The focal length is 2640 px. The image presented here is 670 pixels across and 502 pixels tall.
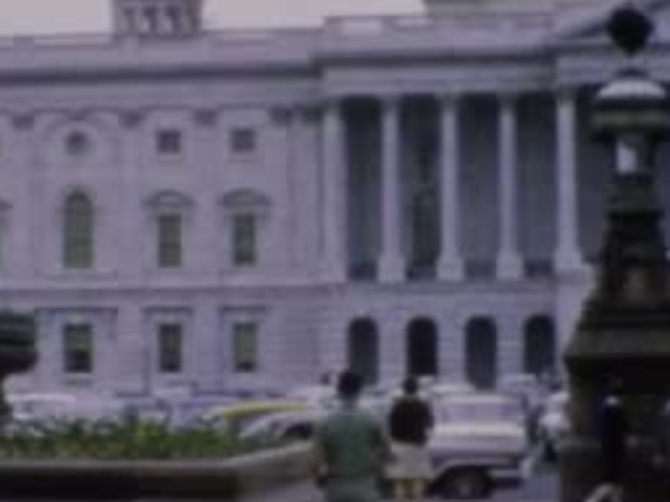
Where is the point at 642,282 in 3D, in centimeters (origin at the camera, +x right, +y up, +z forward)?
(277, -28, 2382)

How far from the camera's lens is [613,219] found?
77.7 ft

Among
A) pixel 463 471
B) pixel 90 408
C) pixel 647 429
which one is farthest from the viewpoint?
pixel 90 408

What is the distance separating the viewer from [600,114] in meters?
24.0

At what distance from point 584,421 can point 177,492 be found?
837cm

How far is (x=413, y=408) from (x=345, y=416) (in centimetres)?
978

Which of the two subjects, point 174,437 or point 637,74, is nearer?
point 174,437

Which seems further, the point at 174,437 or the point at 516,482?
the point at 516,482

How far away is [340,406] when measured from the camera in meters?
14.2

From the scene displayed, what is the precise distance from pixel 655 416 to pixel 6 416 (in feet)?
22.0

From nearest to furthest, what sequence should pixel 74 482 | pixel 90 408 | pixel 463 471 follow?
pixel 74 482, pixel 463 471, pixel 90 408

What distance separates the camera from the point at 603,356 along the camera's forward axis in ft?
76.1

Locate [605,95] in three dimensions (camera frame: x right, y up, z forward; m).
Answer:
(2.46, 1.41, 24.01)

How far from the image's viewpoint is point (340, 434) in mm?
13669

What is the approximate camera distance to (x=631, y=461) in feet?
74.6

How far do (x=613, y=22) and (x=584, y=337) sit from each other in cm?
290

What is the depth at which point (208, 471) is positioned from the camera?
51.3ft

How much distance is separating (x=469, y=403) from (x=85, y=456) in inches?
930

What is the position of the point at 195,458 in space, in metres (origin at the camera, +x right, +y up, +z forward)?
(-0.87, -1.30, 16.46)

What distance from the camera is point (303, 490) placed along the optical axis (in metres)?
18.4

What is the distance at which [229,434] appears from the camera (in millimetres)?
19305

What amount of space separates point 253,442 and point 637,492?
4656 millimetres

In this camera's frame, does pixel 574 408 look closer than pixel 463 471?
Yes
